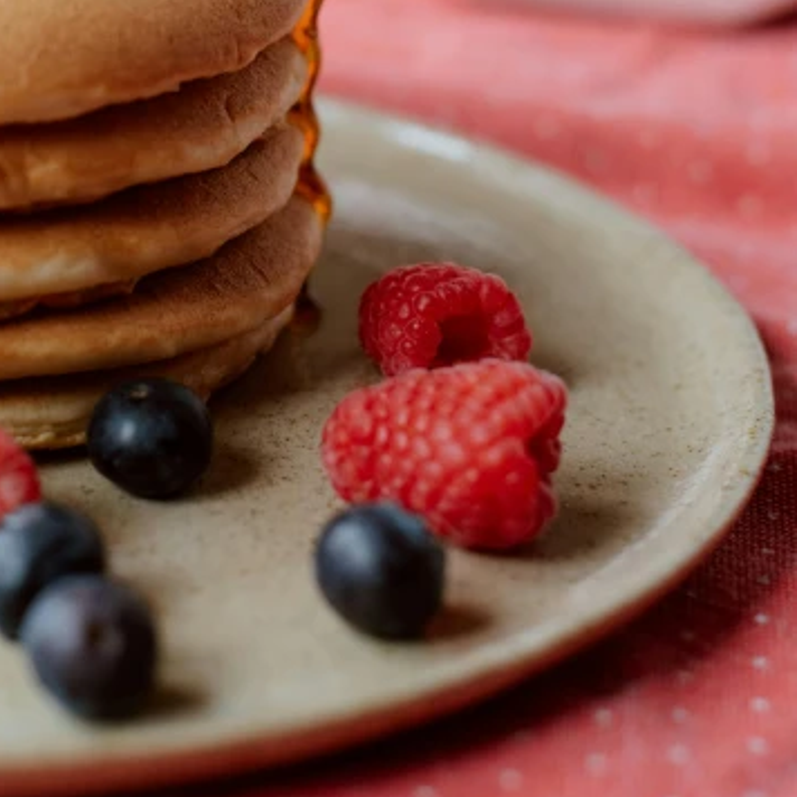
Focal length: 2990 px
Input: Depth order question: does the blueberry seen at column 92, row 645 come after the spot at pixel column 406, row 348 going away from the camera?
Output: nope
Input: The raspberry seen at column 455, row 448 and the spot at pixel column 572, row 209: which of them is farther from the lens?
Output: The spot at pixel column 572, row 209, it's more distant.
Input: Guess how far the spot at pixel column 193, row 245 is from the lens.
Output: Roughly 0.353 m from the viewpoint.
Input: Give me the depth of the spot at pixel column 383, row 348.
Output: It's roughly 0.368 m from the lens.
